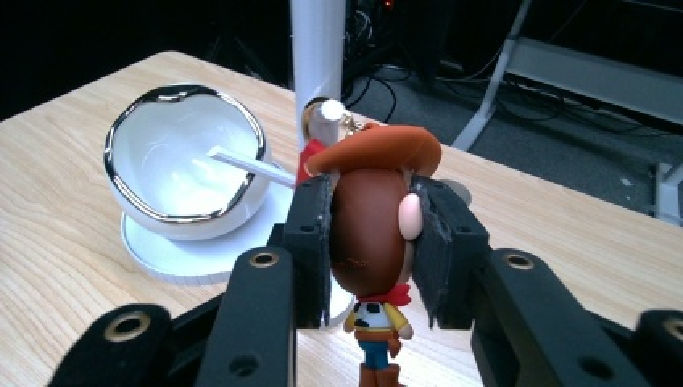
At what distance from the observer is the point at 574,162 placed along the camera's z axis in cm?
144.9

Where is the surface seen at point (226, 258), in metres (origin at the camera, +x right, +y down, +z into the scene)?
(-0.101, 0.058, 0.307)

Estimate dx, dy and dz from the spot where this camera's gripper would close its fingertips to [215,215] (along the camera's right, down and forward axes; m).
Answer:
(-0.106, 0.011, 0.158)

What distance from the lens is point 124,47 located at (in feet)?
3.635

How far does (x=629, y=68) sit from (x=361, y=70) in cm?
108.6

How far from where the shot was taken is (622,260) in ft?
1.101

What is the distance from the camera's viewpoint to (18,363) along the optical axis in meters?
0.255

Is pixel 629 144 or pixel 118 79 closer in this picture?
pixel 118 79

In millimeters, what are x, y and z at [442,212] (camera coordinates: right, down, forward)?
(24, 4, 83)

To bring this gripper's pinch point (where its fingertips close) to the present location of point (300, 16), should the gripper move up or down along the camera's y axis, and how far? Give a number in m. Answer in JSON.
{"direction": "up", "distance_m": 0.070}

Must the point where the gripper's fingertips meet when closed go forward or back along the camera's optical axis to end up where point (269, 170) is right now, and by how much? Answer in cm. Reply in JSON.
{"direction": "forward", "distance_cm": 7.3}

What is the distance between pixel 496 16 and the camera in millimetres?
1653

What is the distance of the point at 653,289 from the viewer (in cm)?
31.5

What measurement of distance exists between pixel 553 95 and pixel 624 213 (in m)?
1.659

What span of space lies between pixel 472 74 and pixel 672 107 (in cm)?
83.1

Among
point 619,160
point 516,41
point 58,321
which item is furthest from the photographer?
point 619,160

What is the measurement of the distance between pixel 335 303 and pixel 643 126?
1994 mm

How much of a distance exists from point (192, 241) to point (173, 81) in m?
0.339

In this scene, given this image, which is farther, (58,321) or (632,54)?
(632,54)

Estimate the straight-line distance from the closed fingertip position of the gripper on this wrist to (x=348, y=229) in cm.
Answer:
2.0

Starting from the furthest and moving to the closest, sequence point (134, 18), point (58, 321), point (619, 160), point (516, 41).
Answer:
point (619, 160), point (516, 41), point (134, 18), point (58, 321)

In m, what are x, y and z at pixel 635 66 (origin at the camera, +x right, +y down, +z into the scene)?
(1.048, -0.449, 1.237)

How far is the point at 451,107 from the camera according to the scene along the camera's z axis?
170.3 cm

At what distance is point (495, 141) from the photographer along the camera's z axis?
152.9 centimetres

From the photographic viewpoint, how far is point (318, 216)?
8.0 centimetres

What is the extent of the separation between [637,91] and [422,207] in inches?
64.25

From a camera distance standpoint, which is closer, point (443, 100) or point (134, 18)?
point (134, 18)
